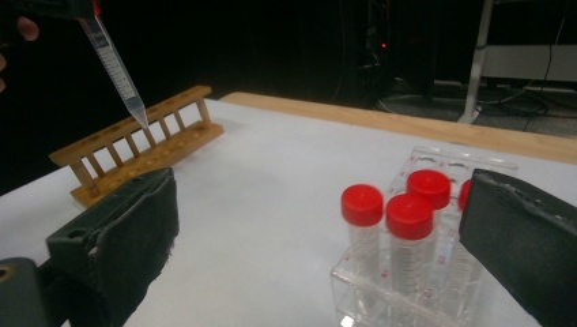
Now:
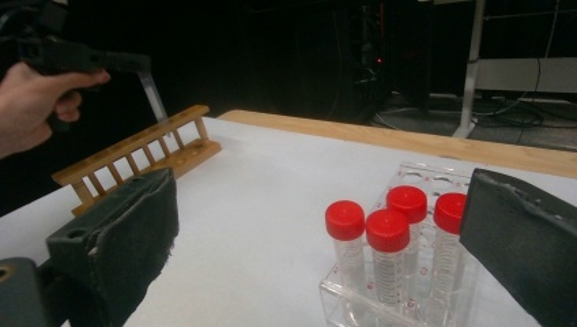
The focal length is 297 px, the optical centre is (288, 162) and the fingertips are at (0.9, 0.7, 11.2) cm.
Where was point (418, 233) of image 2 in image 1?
[438, 221]
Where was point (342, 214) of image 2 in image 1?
[359, 199]
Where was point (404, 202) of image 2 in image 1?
[427, 186]
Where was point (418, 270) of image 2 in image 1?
[435, 259]
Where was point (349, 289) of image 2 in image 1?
[361, 277]
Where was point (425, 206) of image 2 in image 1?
[448, 191]
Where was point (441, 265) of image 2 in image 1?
[460, 254]
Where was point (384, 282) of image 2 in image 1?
[401, 271]
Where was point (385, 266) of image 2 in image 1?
[404, 254]
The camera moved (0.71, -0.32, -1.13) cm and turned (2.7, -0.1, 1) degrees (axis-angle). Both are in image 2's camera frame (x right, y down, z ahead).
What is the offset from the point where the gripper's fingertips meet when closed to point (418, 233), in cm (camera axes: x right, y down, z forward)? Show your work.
Same point in image 1: (438, 221)
Lens distortion: small
Without the rotation = (438, 221) rotated by (-2.7, 0.1, -1) degrees = (441, 233)
Shift in x = 441 − 418 = 23 px
Pixels from centre = 441 − 288 = 153 px
Depth = (focal length × move right − pixels from centre × move ahead) ÷ shift = (297 × 0.71 − 153 × (-1.13)) ÷ 23 = (210.87 − (-172.89)) ÷ 23 = 383.76 ÷ 23 = 16.7 cm
Right of the camera = (x − centre x) × depth ÷ focal length = (418 − 288) × 16.7 ÷ 297 = 7.3 cm
Down from the camera = (y − centre y) × depth ÷ focal length = (233 − 162) × 16.7 ÷ 297 = 4.0 cm
Offset = (right, down, depth) − fingertips = (7.3, 4.0, 16.7) − (0.9, 0.7, 11.2) = (6.4, 3.3, 5.5) cm
If I closed now, would that point be between the fingertips? no
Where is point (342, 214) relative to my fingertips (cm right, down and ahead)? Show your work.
Same point in image 1: (359, 199)
Lens distortion: small
Without the rotation = (359, 199) rotated by (-2.7, 0.1, -1) degrees = (361, 212)
Shift in x = 361 − 342 = 19 px
Pixels from centre = 361 − 288 = 73 px
Depth = (focal length × move right − pixels from centre × move ahead) ÷ shift = (297 × 0.71 − 73 × (-1.13)) ÷ 19 = (210.87 − (-82.49)) ÷ 19 = 293.36 ÷ 19 = 15.4 cm
Right of the camera = (x − centre x) × depth ÷ focal length = (342 − 288) × 15.4 ÷ 297 = 2.8 cm
Down from the camera = (y − centre y) × depth ÷ focal length = (214 − 162) × 15.4 ÷ 297 = 2.7 cm
Offset = (right, down, depth) − fingertips = (2.8, 2.7, 15.4) − (0.9, 0.7, 11.2) = (1.9, 2.0, 4.2) cm
If I closed now, would that point be between the fingertips? no
